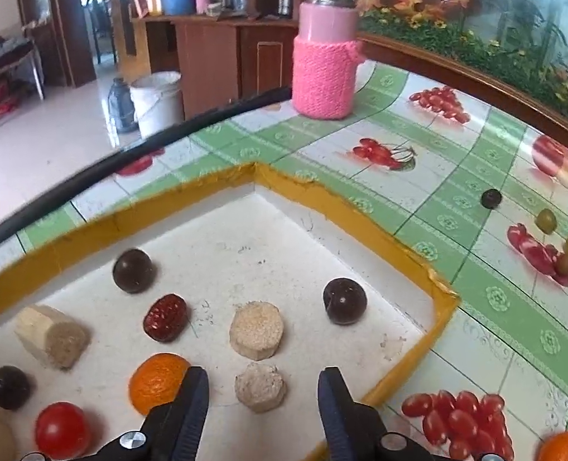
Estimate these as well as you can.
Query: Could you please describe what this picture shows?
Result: A black two-fingered gripper reaches over a shallow white tray with a yellow-brown rim, holding small round fruits and tan pieces, on a table with a green and white fruit-print covering.
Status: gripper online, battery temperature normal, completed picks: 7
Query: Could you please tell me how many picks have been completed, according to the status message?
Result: 7 picks.
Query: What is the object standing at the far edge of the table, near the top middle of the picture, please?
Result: A bottle in a pink knitted cover.
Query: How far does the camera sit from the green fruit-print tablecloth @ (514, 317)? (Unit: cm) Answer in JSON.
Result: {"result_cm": 21.1}
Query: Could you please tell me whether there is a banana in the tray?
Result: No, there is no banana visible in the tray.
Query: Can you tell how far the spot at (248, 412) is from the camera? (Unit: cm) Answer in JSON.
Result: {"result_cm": 15.5}
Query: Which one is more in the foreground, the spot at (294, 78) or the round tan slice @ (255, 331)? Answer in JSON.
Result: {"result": "round tan slice @ (255, 331)"}
